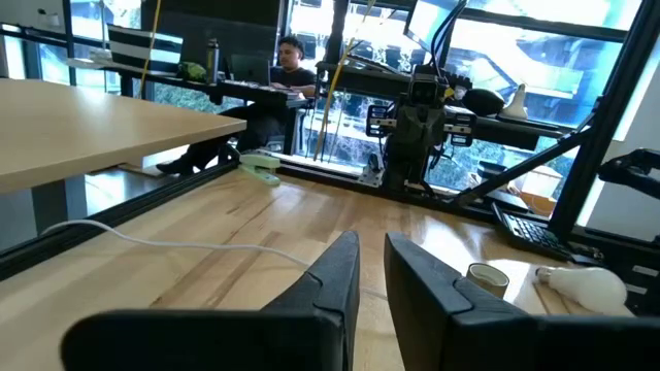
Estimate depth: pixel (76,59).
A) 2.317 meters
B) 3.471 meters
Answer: A
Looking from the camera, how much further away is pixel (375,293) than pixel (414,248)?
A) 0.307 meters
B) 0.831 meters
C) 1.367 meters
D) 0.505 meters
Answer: A
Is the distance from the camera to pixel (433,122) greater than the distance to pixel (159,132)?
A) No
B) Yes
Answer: A
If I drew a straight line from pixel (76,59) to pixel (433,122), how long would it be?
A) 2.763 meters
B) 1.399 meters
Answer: A
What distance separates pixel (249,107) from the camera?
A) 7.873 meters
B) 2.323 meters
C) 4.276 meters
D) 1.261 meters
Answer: B
